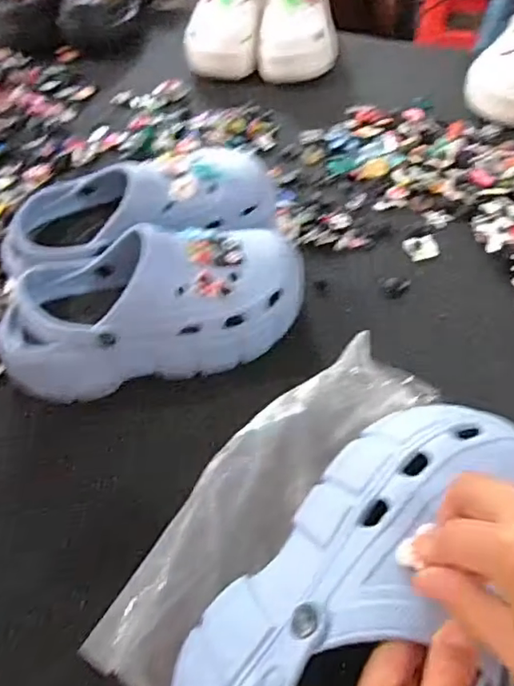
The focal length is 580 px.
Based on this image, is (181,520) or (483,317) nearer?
(181,520)

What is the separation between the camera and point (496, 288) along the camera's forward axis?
0.549 meters

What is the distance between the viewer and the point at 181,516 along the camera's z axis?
0.392 m

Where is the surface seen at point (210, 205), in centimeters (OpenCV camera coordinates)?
(-4.2, -13.4, 54.7)

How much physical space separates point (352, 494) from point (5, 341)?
0.331 meters

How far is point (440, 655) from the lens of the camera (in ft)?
0.888

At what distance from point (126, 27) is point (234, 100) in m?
0.247

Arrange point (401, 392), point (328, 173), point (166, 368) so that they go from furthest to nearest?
point (328, 173) → point (166, 368) → point (401, 392)

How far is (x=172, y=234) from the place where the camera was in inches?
19.56

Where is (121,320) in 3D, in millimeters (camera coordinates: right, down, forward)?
(-106, -22, 480)

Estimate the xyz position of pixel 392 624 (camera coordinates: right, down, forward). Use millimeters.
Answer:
(68, 134, 287)

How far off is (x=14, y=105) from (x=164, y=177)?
0.426 meters

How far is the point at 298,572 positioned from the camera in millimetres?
328

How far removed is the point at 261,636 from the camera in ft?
1.013

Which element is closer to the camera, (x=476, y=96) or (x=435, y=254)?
(x=435, y=254)

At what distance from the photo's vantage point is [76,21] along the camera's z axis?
890mm

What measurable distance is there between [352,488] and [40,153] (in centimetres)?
64.8

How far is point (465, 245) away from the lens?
591 mm

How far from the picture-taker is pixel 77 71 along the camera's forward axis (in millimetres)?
872

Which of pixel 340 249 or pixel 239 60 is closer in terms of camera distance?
pixel 340 249

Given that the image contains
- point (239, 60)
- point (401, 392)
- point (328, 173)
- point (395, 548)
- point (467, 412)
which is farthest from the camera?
point (239, 60)

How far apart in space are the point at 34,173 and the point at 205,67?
0.278 metres

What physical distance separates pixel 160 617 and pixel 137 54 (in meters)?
0.818
